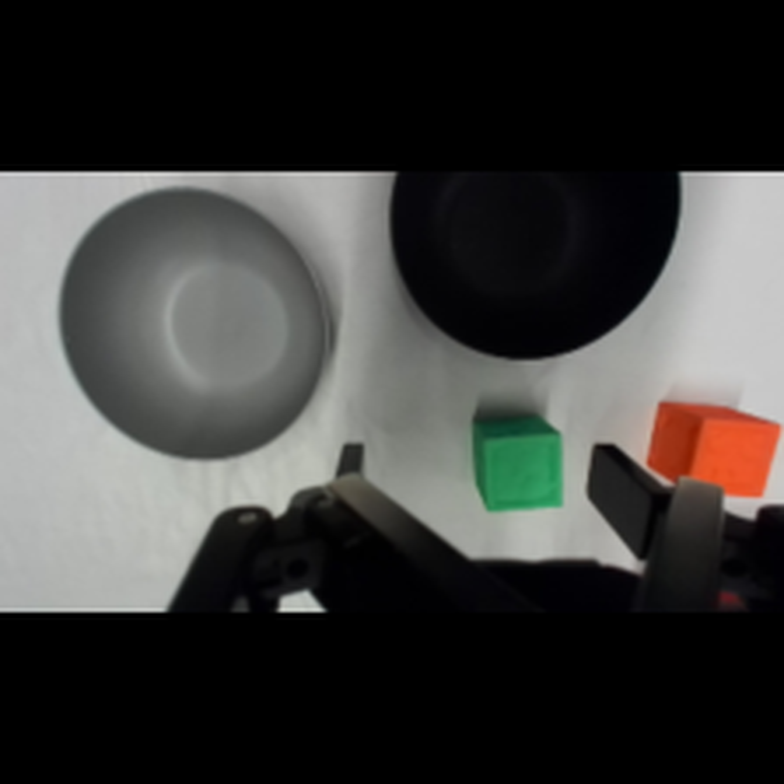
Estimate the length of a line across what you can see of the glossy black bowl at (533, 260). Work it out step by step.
Real size ≈ 16.1 cm
Edges: (400, 266), (663, 266)
Size in the image = 663 - 400 = 263 px
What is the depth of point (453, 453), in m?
0.35
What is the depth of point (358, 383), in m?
0.34
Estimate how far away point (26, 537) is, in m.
0.37
